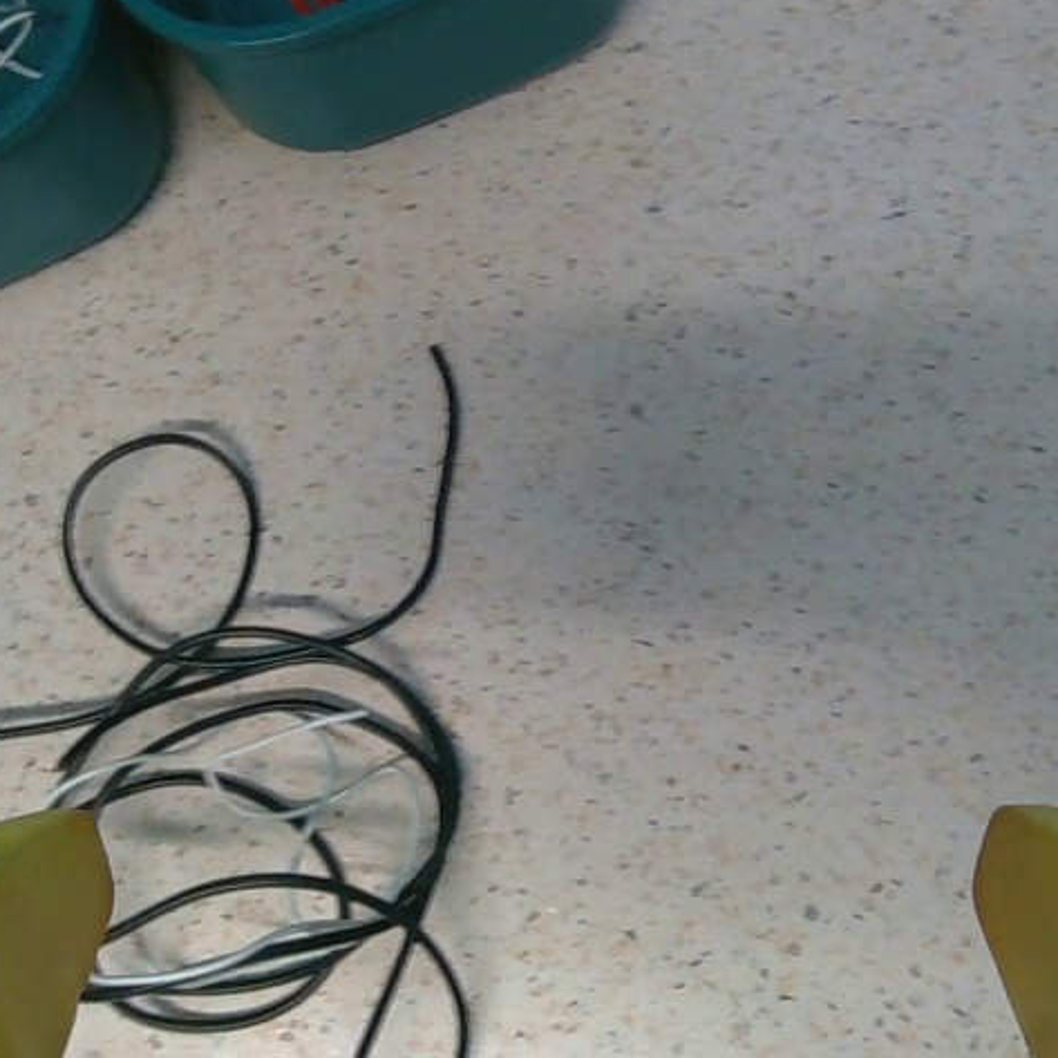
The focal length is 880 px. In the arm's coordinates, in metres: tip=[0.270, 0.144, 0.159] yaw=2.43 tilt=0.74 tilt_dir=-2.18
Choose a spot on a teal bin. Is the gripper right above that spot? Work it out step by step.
Teal bin: pixel (397, 57)
Spot straight below the gripper: (586, 806)
Offset right in the picture ~ -0.047 m
Offset up in the picture ~ 0.203 m
Picture right, in the arm's axes = (cos(yaw), sin(yaw)) = (cos(2.43), sin(2.43)) = (-0.757, 0.653)
Picture up, in the arm's axes = (-sin(yaw), cos(yaw)) = (-0.653, -0.757)
Move = offset right * picture right + offset up * picture up = -0.047 * (-0.757, 0.653) + 0.203 * (-0.653, -0.757) = (-0.097, -0.184) m
Target = tip + move = (0.270, 0.144) + (-0.097, -0.184) = (0.173, -0.040) m
Length of the move = sqrt((-0.097)**2 + (-0.184)**2) = 0.208 m
Lined up (within 0.02 m)? 0.208 >= 0.02, so no
